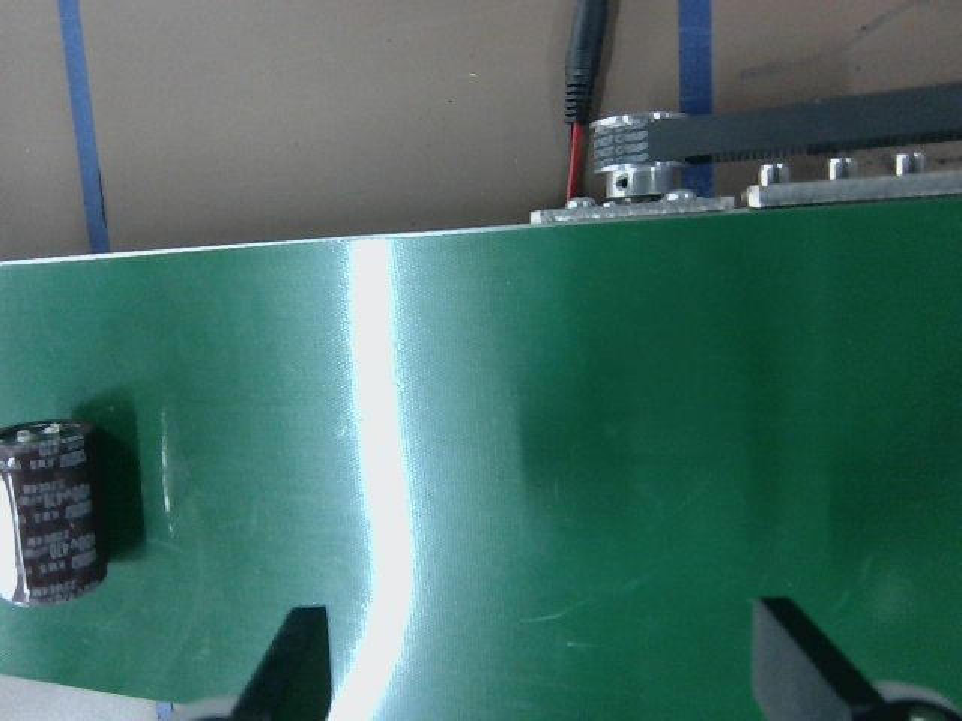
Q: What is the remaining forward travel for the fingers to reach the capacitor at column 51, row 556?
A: around 0.052 metres
